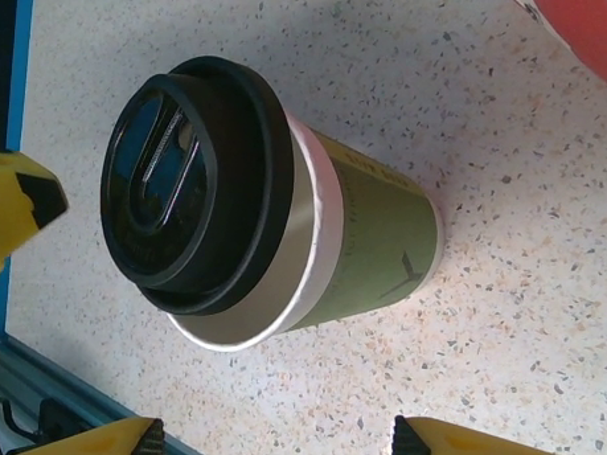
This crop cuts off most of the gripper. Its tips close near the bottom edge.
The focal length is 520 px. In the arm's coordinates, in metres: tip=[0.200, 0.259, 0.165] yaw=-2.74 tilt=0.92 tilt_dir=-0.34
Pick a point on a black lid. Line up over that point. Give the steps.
Black lid: pixel (192, 187)
Going straight down, the gripper lands at: (551, 365)
Offset right in the image ≈ -0.059 m
Offset up in the image ≈ 0.061 m
Image right, in the arm's axes = (cos(yaw), sin(yaw)) = (cos(-2.74), sin(-2.74)) = (-0.920, -0.391)
Image up, in the arm's axes = (-sin(yaw), cos(yaw)) = (0.391, -0.920)
Move = offset right × image right + offset up × image up = -0.059 × (-0.920, -0.391) + 0.061 × (0.391, -0.920) = (0.078, -0.033) m
Goal = tip + move = (0.200, 0.259) + (0.078, -0.033) = (0.278, 0.226) m
Distance to move = √(0.078² + (-0.033)²) = 0.085 m
Lined up to begin with (within 0.02 m)? 0.085 ≥ 0.02, so no
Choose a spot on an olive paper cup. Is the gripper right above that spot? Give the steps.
Olive paper cup: pixel (368, 253)
Going straight down, the gripper lands at: (551, 365)
Offset right in the image ≈ -0.037 m
Offset up in the image ≈ 0.043 m
Image right, in the arm's axes = (cos(yaw), sin(yaw)) = (cos(-2.74), sin(-2.74)) = (-0.920, -0.391)
Image up, in the arm's axes = (-sin(yaw), cos(yaw)) = (0.391, -0.920)
Move = offset right × image right + offset up × image up = -0.037 × (-0.920, -0.391) + 0.043 × (0.391, -0.920) = (0.051, -0.025) m
Goal = tip + move = (0.200, 0.259) + (0.051, -0.025) = (0.251, 0.234) m
Distance to move = √(0.051² + (-0.025)²) = 0.057 m
Lined up (within 0.02 m)? 0.057 ≥ 0.02, so no
